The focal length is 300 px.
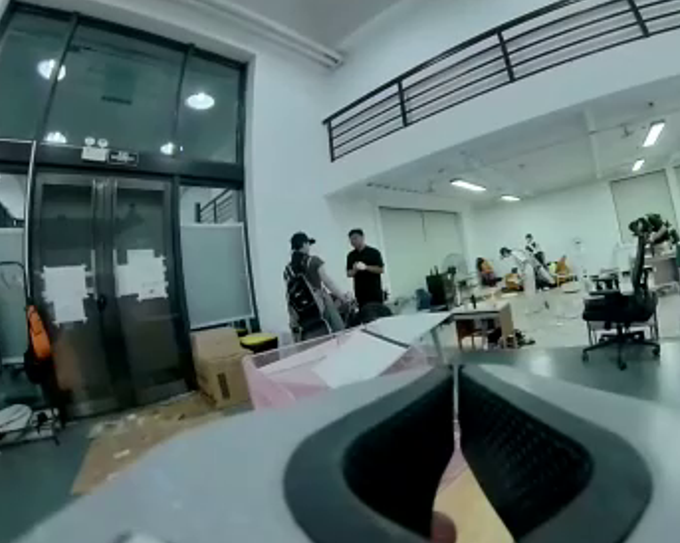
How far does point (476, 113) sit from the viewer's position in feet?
8.68

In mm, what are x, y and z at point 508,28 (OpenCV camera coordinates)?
(1678, -2726, 2264)

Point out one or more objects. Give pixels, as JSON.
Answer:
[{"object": "organizer", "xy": [316, 369]}]

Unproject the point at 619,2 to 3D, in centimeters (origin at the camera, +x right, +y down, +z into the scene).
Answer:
(252.7, -268.0, 130.2)

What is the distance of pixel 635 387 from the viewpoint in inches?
50.50

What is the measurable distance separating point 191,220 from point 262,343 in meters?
1.69

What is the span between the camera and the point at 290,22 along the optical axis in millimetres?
3841

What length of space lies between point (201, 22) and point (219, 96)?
41.23 inches

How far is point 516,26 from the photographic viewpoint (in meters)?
2.22

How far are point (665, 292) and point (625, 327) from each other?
3074mm

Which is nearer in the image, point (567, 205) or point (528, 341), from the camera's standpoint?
point (528, 341)

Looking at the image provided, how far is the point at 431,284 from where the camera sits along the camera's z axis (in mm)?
5919

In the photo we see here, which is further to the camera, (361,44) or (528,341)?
(361,44)

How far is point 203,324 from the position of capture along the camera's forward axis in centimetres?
378.8

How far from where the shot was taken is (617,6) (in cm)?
134.2

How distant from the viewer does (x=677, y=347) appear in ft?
4.56

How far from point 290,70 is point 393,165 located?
8.040ft

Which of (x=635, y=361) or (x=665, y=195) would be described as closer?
(x=635, y=361)
